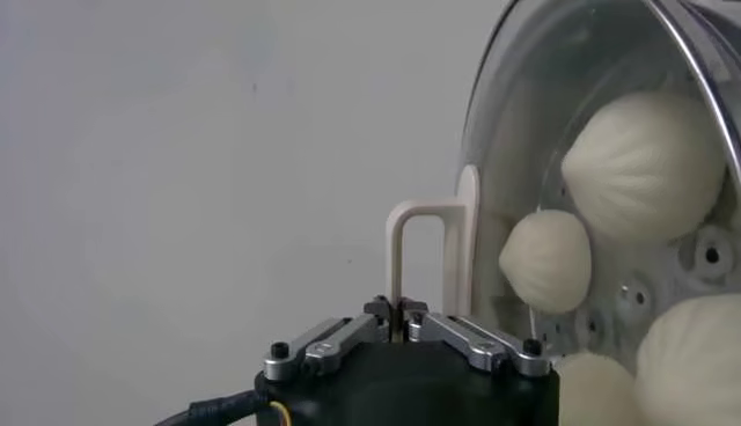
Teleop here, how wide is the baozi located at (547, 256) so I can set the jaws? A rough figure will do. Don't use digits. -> six centimetres
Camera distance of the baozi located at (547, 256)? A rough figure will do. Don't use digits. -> twenty-six centimetres
